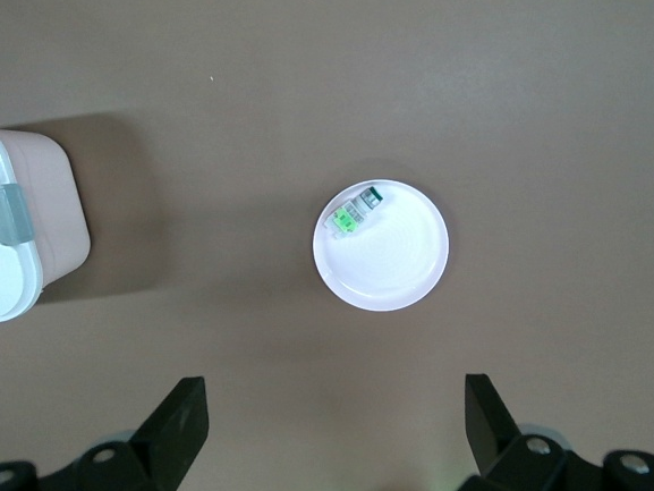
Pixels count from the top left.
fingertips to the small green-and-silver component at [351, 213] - 423 millimeters
